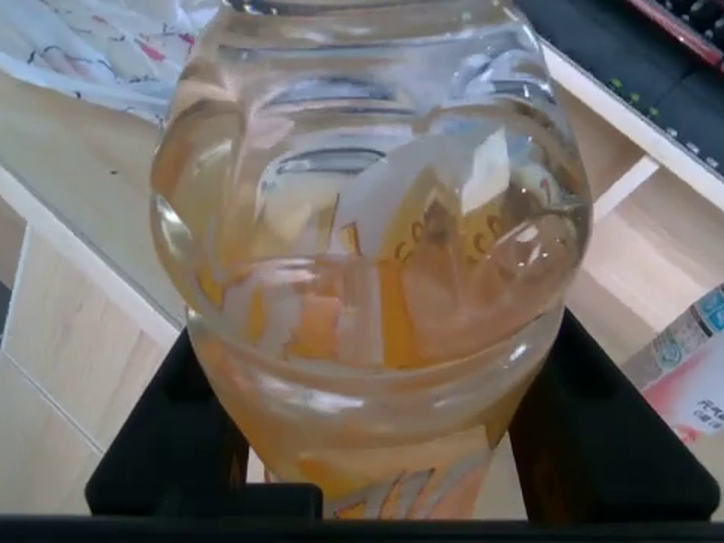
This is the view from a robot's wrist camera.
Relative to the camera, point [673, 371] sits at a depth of 27.6 cm.
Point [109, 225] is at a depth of 27.2 cm.
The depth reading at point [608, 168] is 54.2 cm.
